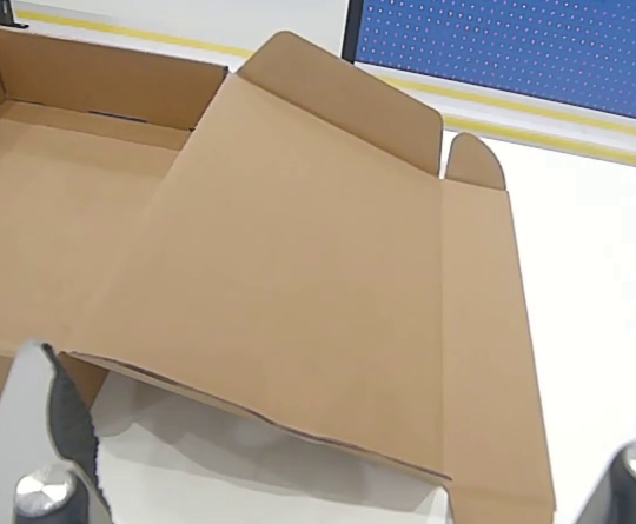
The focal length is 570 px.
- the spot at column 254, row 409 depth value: 0.265 metres.
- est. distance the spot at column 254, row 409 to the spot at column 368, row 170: 0.265 metres.
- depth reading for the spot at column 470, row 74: 2.430 metres.
